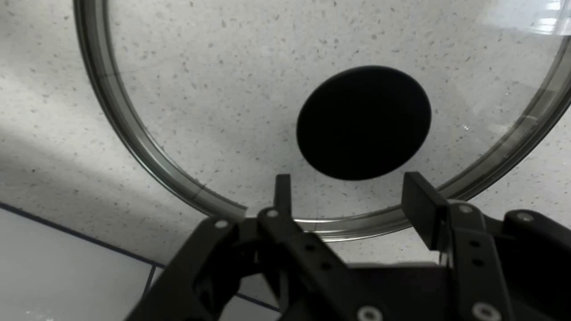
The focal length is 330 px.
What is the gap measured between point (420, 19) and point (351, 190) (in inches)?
5.04

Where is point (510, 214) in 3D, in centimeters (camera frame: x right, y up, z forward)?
(8.0, -2.1, 11.7)

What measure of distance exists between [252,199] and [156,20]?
14.1 cm

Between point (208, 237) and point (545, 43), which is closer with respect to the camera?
point (208, 237)

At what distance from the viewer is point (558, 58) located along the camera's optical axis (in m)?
0.194

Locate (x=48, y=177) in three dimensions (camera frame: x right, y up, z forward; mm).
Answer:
(-174, -15, 237)

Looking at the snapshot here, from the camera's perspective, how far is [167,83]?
196mm

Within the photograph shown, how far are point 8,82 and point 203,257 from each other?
185 mm

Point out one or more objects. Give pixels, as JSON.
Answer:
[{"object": "black knob", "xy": [363, 122]}]

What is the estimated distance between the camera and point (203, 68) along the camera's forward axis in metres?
0.191

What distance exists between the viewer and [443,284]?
3.43 inches

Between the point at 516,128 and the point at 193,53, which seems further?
the point at 516,128

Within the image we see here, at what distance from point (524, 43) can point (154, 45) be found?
211mm

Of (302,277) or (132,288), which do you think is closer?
(302,277)

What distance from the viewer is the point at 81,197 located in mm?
249

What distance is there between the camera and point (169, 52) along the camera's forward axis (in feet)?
0.607

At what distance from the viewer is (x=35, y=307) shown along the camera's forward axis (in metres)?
0.228

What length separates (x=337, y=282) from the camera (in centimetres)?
7.9
